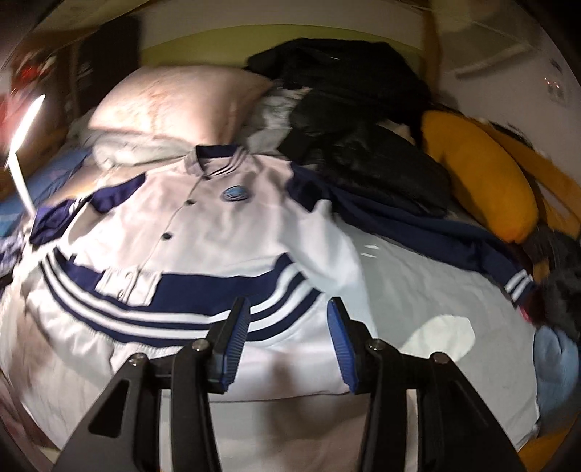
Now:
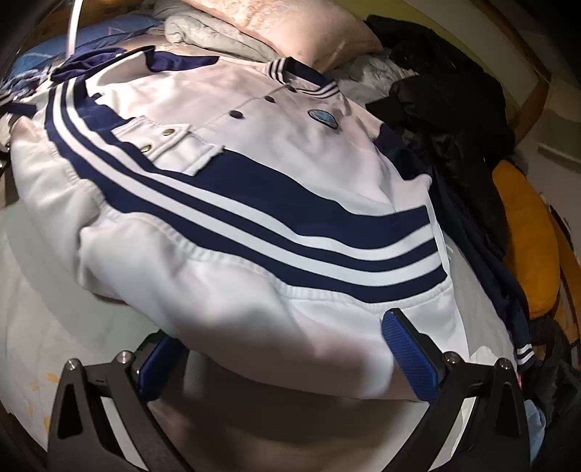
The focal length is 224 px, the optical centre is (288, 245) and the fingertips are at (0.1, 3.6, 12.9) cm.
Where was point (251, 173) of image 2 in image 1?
[181, 285]
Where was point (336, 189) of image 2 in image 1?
[242, 262]
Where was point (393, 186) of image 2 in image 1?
[299, 225]
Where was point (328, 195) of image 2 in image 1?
[234, 272]
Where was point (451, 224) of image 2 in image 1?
[371, 222]
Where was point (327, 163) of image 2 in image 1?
[237, 241]
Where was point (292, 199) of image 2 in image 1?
[207, 291]
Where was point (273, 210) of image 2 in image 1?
[194, 307]
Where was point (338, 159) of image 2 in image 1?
[247, 231]
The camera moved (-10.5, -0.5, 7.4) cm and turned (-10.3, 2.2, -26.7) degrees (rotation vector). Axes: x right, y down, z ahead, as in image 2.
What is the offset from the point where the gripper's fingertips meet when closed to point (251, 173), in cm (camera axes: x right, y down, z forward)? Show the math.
Same point in image 1: (181, 285)
Lens distortion: too large to triangulate
Depth: about 16.0 cm
Right of the camera: about -2.8 cm
Down from the camera: about -5.4 cm
Offset = (right, down, depth) - fingertips = (-2.8, -5.4, 16.0) - (0.1, 3.6, 12.9) = (-2.9, -9.0, 3.1) cm
Between the fingers? no
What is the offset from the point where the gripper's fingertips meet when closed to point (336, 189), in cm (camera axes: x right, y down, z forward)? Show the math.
Same point in image 1: (242, 262)
Lens distortion: small
Corrected for the turn = (242, 262) rotated by (10.3, -2.2, 26.7) degrees = (239, 198)
Disparity in x = 239 - 336 = -97 px
Pixels from centre = 239 - 288 = -49 px
Depth = (focal length * move right - pixels from centre * move ahead) / disparity = (224 * (-10.5) - (-49) * 7.4) / (-97) = (-2352 - (-362.6)) / (-97) = -1989.4 / (-97) = 20.5 cm
Right of the camera: about 4.6 cm
Down from the camera: about -5.3 cm
Offset = (right, down, depth) - fingertips = (4.6, -5.3, 20.5) - (0.1, 3.6, 12.9) = (4.5, -8.9, 7.6) cm
Between the fingers? no
